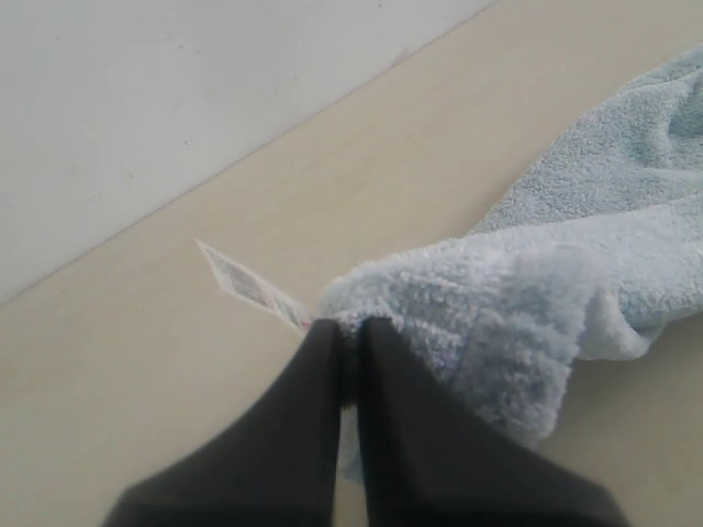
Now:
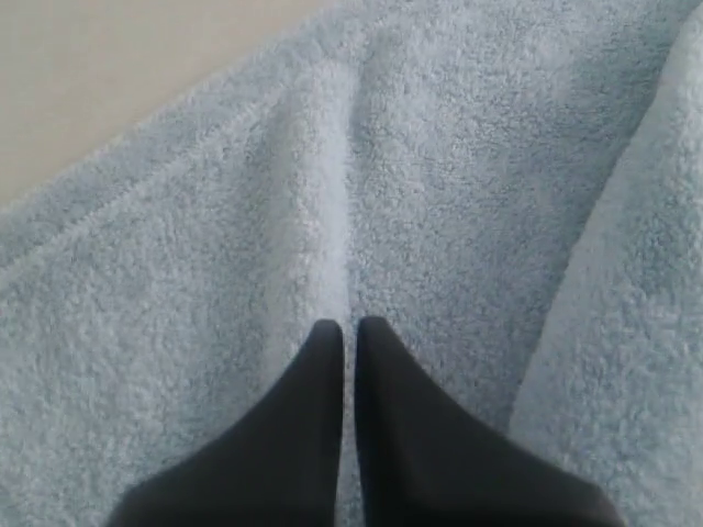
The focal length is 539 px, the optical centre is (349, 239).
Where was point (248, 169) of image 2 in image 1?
hidden
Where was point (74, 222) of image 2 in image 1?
hidden
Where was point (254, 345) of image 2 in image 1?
hidden
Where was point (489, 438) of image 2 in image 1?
on the gripper
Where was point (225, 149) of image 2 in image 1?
hidden
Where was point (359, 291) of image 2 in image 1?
hidden
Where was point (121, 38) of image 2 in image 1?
[287, 281]
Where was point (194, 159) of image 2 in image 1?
hidden
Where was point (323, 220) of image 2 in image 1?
hidden
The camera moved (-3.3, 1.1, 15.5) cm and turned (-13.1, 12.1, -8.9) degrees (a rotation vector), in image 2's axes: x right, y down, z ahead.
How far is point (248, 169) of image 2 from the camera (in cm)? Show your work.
Match in image 1: hidden, so can't triangulate
Depth by eye ≈ 20.5 cm
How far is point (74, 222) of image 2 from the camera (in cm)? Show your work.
Match in image 1: hidden, so can't triangulate
Depth by eye ≈ 19.5 cm
